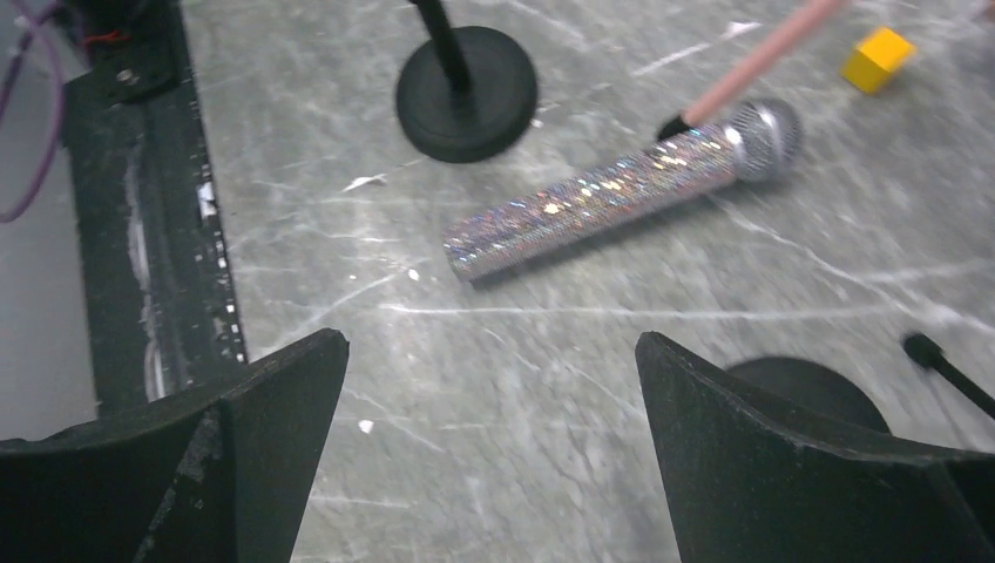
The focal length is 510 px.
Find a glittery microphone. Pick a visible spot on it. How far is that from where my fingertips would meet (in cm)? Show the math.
Where the fingertips would meet: at (487, 343), depth: about 14.9 cm
Glittery microphone: at (622, 194), depth: about 31.4 cm
Ahead = object depth - fingertip depth = 31.4 - 14.9 = 16.5 cm
Right of the fingertips: about 7.7 cm
Down from the fingertips: about -7.1 cm
Total distance = sqrt(ahead^2 + right^2 + down^2) = sqrt(16.5^2 + 7.7^2 + (-7.1)^2) = 19.5 cm
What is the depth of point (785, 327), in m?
0.314
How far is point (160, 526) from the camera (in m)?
0.074
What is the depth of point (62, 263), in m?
0.405
